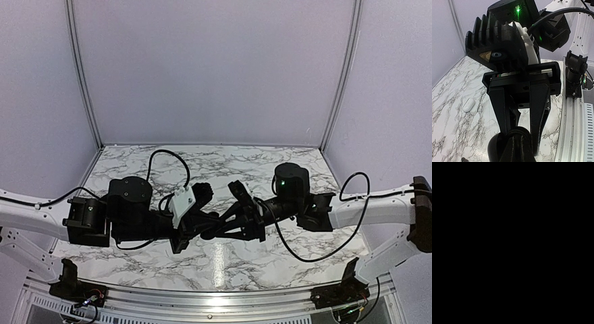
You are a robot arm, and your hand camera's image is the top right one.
**Question:** Of the metal rail near (x=572, y=135) and the open case near (x=495, y=148), which has the smaller depth? Use a full sentence.
**Answer:** Out of the metal rail near (x=572, y=135) and the open case near (x=495, y=148), closest to the camera is the open case.

**Question:** How far is pixel (x=463, y=30) to the metal rail near (x=572, y=135)? Use a full sentence.
**Answer:** The actual distance between pixel (x=463, y=30) and the metal rail near (x=572, y=135) is close to 35.4 in.

**Question:** How much distance separates the camera from pixel (x=577, y=31)? Use a full sentence.
**Answer:** Pixel (x=577, y=31) lies at roughly 12.7 in from the camera.

**Question:** Pixel (x=554, y=85) is how far from the camera? Use a full sentence.
**Answer:** The camera sees pixel (x=554, y=85) at a depth of 5.3 in.

**Question:** What's the range from the camera to pixel (x=566, y=87)? Use a full sentence.
**Answer:** Pixel (x=566, y=87) is at a depth of 17.5 in.

**Question:** What's the distance from my viewpoint to pixel (x=463, y=30)? Use a full sentence.
**Answer:** The distance from the camera to pixel (x=463, y=30) is 29.3 in.

